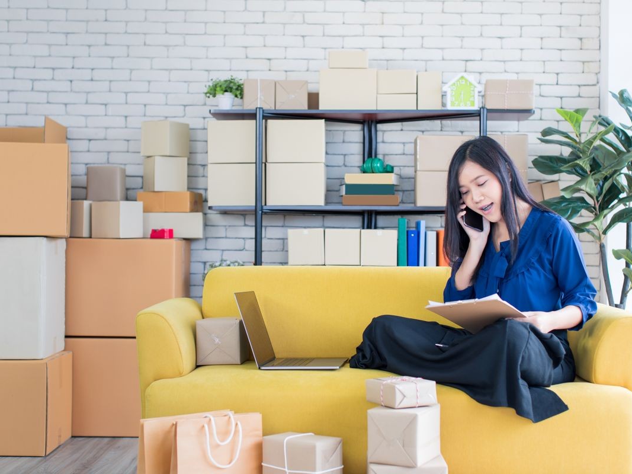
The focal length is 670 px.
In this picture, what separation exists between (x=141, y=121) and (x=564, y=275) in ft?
9.11

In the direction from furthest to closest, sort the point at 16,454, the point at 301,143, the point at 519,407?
the point at 301,143 → the point at 16,454 → the point at 519,407

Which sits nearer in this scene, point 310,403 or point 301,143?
point 310,403

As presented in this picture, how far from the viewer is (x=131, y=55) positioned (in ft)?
13.5

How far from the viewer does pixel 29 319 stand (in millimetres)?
3114

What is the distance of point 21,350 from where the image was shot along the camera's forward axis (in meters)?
3.10

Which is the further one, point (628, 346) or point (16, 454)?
point (16, 454)

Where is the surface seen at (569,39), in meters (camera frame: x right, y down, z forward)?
(1.54, -1.20, 4.09)

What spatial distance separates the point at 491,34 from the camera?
4.10 m

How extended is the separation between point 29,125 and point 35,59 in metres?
0.40

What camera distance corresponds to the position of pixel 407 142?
4129 millimetres

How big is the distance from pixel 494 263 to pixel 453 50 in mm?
2091

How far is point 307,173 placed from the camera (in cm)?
375

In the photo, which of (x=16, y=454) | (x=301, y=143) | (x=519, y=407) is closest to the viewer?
(x=519, y=407)

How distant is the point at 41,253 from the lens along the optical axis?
3126 mm

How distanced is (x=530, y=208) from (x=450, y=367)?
0.67 metres

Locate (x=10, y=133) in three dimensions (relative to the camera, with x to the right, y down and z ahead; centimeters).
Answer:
(-165, -56, 364)

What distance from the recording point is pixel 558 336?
7.44 ft

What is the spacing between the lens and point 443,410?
2.13 meters

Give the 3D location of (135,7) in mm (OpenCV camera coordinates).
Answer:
(-1099, -1397, 4106)

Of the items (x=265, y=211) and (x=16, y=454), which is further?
(x=265, y=211)

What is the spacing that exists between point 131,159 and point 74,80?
0.59 m

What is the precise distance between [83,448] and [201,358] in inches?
42.7
